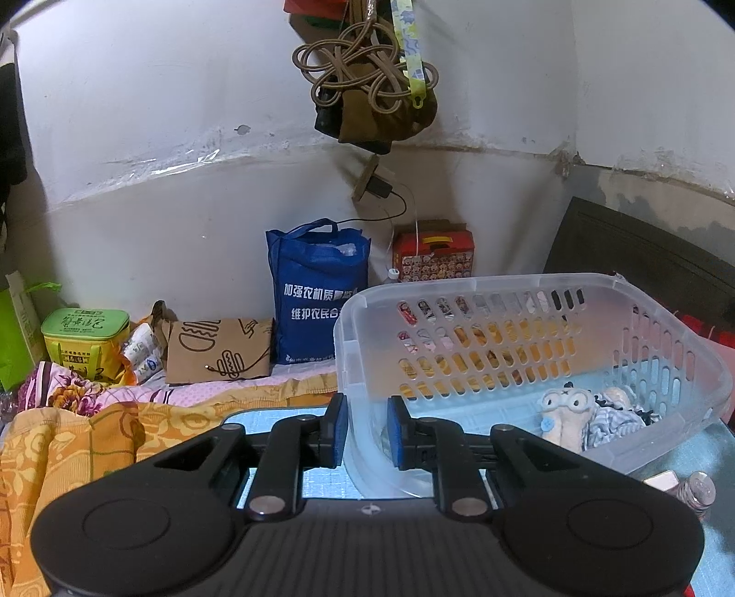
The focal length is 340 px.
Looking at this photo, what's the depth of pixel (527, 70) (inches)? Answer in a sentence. The distance from the camera to pixel (527, 70) is 31.8 inches.
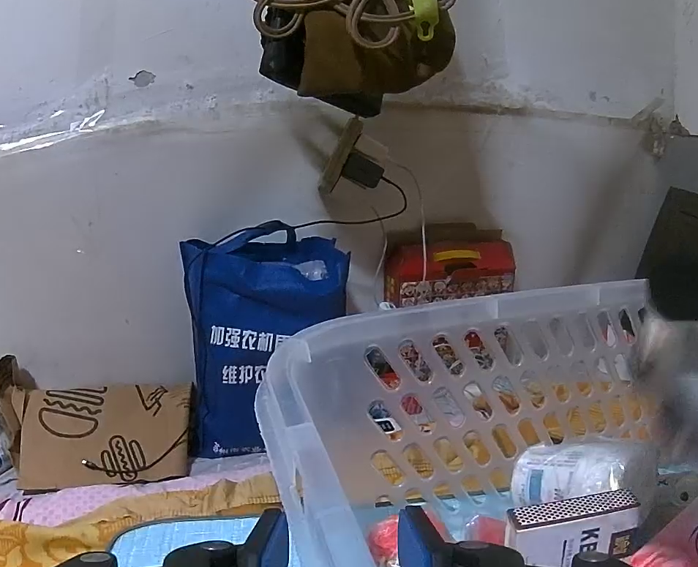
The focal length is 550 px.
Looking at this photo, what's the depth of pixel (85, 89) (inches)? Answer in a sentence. The distance from the camera to pixel (85, 89) is 29.0 inches.
